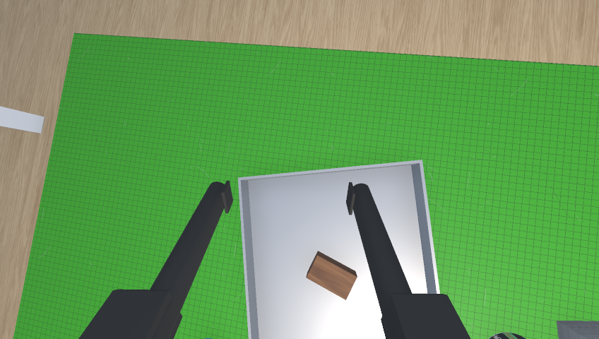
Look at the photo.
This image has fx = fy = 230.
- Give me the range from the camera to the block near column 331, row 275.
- 32.8 centimetres.
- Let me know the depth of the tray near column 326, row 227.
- 35.5 centimetres.
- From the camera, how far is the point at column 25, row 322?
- 41.1 centimetres.
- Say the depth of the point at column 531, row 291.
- 31.8 centimetres.
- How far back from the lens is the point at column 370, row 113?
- 36.2 centimetres.
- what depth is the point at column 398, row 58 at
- 36.3 centimetres.
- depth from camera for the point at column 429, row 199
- 34.3 centimetres.
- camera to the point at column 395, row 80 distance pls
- 36.1 centimetres.
